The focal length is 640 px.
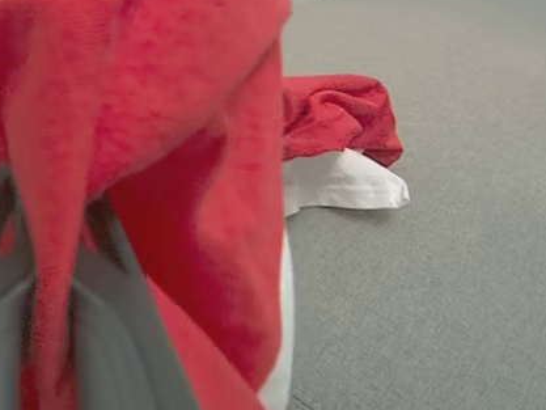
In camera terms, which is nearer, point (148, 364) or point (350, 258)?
point (148, 364)

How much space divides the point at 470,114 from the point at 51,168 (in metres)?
0.723

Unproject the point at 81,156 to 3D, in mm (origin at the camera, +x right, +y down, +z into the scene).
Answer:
(-23, -6, 76)

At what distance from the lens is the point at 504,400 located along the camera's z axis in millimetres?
449

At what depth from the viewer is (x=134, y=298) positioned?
0.245ft

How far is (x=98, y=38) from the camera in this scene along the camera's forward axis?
0.248 feet

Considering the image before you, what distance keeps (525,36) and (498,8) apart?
0.492 feet

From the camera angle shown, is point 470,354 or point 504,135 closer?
point 470,354

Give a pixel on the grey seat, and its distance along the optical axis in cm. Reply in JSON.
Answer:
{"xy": [508, 239], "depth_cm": 57.7}

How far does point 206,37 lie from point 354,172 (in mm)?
444

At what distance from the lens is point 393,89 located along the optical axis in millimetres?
766

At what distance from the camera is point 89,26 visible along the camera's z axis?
0.245ft

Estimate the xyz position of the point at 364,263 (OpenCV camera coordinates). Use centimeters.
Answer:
(6.0, 4.0, 50.3)

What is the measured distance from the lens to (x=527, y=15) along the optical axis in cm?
120.4

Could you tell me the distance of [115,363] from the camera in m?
0.067

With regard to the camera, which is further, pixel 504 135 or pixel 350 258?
pixel 504 135

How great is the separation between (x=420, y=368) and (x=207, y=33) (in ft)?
1.278

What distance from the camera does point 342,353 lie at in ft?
1.471
